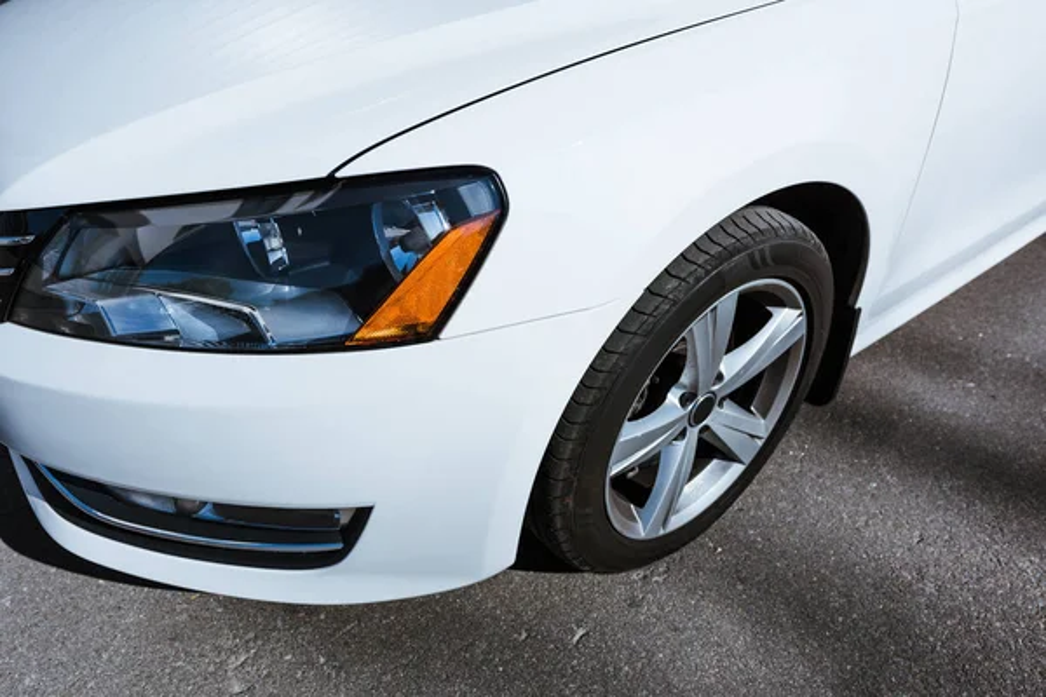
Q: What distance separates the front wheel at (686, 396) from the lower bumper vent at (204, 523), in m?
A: About 0.78 m
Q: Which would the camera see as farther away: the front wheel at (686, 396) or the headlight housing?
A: The front wheel
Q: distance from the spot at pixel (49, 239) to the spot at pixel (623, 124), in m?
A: About 0.82 m
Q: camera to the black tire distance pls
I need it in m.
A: About 2.17 m
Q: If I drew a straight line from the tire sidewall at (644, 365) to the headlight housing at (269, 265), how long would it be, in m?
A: About 0.57 m
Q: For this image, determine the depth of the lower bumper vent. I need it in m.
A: About 2.23 m
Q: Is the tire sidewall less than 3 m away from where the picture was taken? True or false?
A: True
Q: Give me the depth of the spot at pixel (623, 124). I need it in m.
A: About 2.05 m
